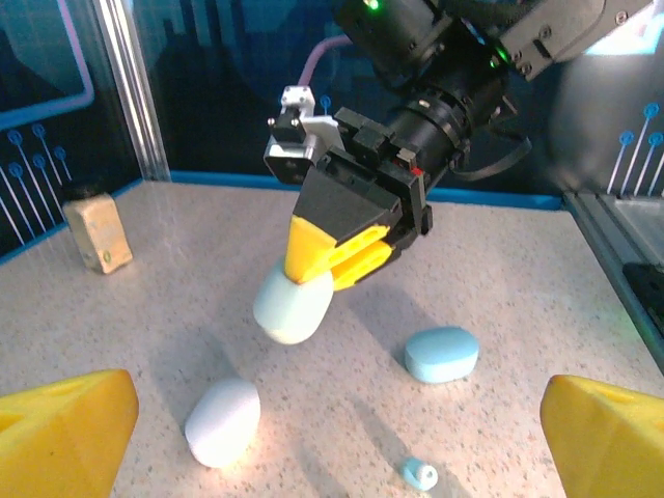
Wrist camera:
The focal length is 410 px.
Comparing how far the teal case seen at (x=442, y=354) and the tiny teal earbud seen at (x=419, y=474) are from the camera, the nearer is the tiny teal earbud.
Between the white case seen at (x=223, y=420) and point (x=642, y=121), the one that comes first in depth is the white case seen at (x=223, y=420).
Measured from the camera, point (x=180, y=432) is 29 cm away.
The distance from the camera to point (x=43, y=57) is 56 cm.
